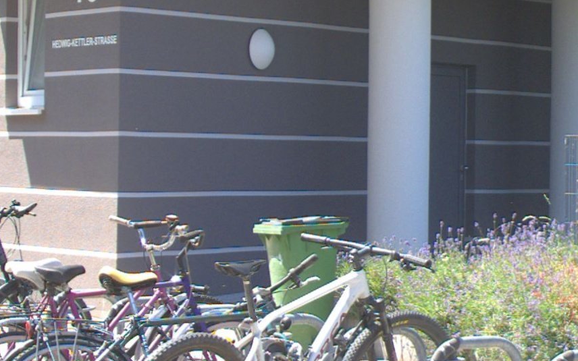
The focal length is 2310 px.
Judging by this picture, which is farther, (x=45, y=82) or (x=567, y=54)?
(x=567, y=54)

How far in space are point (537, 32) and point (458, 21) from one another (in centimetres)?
152

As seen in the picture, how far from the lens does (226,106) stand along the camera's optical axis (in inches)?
788

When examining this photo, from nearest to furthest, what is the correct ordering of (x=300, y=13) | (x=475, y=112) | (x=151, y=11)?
1. (x=151, y=11)
2. (x=300, y=13)
3. (x=475, y=112)

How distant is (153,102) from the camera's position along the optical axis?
19156 mm

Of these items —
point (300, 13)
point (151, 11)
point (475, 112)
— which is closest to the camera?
point (151, 11)

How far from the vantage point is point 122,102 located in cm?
1926

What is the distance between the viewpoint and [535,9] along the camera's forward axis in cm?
2432

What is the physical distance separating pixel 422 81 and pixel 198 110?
2311 millimetres

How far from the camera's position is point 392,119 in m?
21.0

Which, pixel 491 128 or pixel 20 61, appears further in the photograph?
pixel 491 128

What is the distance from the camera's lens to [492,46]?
2360cm

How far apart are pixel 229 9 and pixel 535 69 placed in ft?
17.6

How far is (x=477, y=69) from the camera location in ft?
77.3

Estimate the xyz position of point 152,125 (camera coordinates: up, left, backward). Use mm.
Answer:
(452, 1130, -19142)

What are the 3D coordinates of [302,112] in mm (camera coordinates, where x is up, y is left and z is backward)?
(613, -120, -20870)

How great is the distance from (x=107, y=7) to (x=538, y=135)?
651 centimetres

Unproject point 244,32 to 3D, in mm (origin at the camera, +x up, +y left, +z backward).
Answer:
(1282, 392, -20140)

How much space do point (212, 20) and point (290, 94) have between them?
1.28 m

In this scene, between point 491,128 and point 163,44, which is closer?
point 163,44

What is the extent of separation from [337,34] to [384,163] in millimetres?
1400

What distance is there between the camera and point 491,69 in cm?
2373

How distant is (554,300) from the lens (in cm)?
1382
